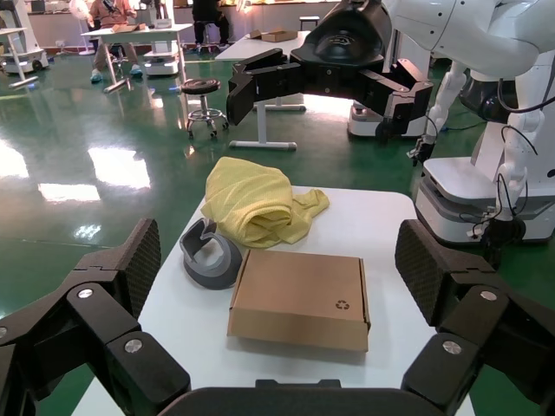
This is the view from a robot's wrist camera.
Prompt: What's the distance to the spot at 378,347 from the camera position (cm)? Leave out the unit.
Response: 62.6

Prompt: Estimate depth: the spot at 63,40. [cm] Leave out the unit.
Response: 441.8

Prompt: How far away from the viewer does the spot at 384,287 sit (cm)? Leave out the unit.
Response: 74.6

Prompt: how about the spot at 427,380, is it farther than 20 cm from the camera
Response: nope

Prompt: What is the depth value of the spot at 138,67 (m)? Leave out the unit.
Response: 3.710

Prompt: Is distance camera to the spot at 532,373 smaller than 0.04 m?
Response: nope

